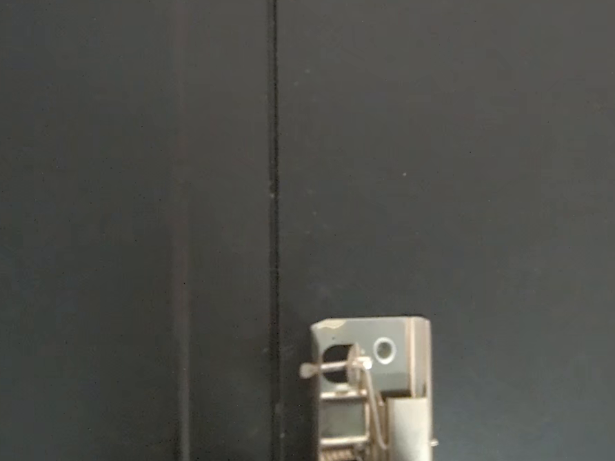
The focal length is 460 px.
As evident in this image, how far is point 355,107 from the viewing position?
0.357 ft

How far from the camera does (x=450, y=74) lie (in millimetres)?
115

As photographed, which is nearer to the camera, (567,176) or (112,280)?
(112,280)

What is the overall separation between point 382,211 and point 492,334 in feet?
0.129

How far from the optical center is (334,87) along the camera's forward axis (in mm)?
108

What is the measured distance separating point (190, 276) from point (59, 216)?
0.083 ft

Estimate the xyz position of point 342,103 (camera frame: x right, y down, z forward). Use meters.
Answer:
(0.009, -0.027, 0.108)

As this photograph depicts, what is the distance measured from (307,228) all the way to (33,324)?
0.054 metres

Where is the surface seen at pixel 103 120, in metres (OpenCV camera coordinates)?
(-0.038, -0.019, 0.095)

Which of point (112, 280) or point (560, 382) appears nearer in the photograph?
point (112, 280)

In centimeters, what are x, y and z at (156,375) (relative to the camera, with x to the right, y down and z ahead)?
(-2.8, 2.6, 9.0)

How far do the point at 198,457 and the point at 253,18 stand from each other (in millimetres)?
86

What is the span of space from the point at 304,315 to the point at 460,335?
1.51 inches

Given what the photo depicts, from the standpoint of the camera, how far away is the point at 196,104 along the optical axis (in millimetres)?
101

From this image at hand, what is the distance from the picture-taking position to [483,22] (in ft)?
0.386

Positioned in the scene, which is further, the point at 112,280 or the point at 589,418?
the point at 589,418

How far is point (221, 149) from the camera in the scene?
101mm

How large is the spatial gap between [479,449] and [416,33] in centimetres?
9.5

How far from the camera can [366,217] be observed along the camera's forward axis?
0.106 meters

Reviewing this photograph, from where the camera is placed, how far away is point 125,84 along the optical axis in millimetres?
97

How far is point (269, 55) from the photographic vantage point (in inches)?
4.18
